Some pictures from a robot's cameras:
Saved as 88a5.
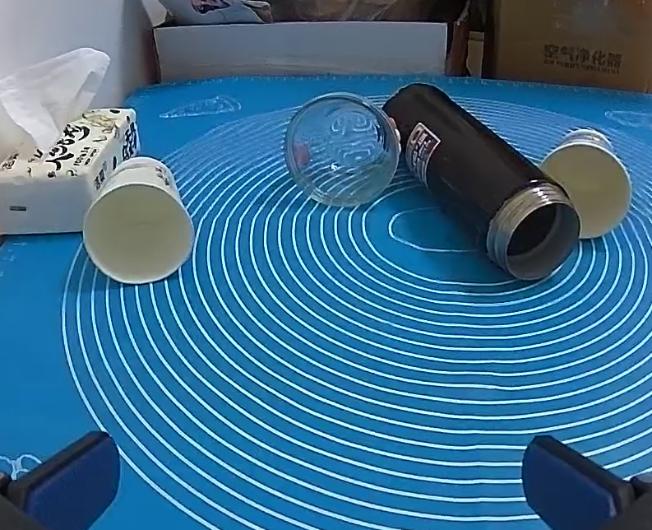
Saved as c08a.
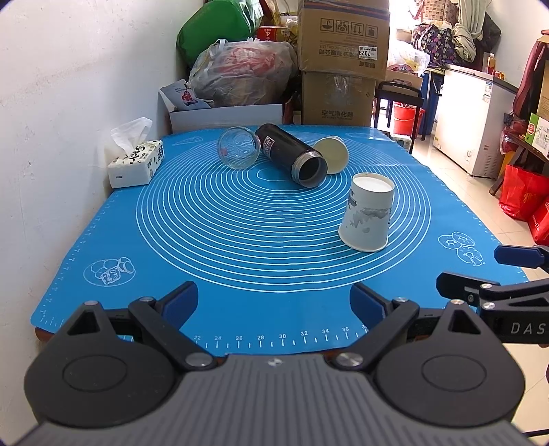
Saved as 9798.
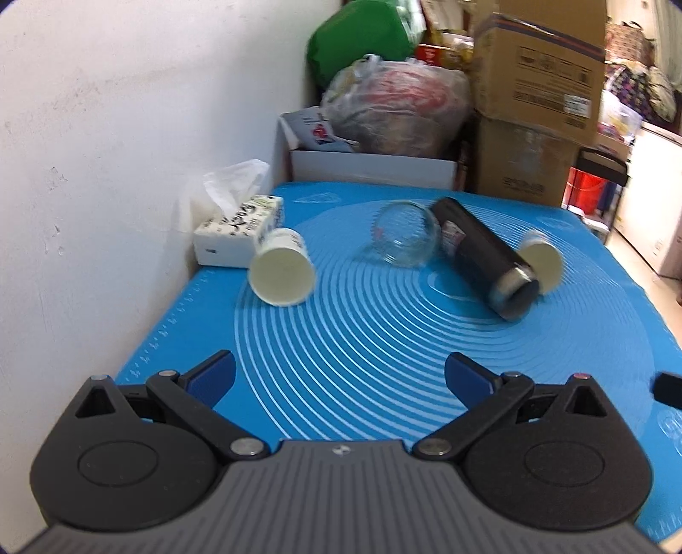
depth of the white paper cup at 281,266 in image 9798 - 31.8 centimetres
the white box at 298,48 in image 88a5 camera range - 70.4 centimetres
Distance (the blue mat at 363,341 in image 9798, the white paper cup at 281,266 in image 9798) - 11.0 centimetres
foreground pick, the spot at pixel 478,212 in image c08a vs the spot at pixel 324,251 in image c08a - The spot at pixel 324,251 in image c08a
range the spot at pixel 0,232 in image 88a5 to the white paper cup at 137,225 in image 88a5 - 17.2 centimetres
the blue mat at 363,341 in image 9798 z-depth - 29.7 centimetres
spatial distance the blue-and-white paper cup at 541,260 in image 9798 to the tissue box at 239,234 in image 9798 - 36.7 centimetres
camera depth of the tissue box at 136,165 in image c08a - 42.7 centimetres
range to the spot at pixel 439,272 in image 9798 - 38.8 centimetres
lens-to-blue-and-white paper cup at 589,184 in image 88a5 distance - 39.2 centimetres
